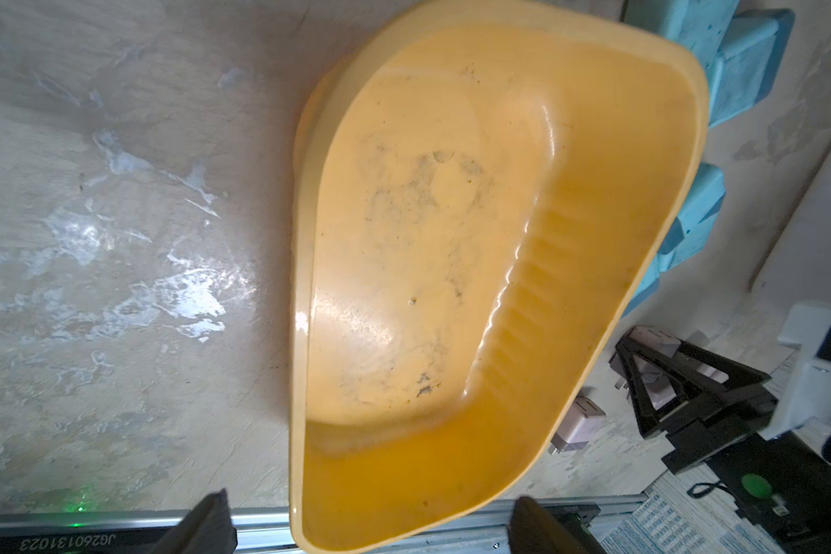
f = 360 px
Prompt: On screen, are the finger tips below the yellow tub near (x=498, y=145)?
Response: yes

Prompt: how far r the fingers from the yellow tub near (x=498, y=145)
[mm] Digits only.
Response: 162

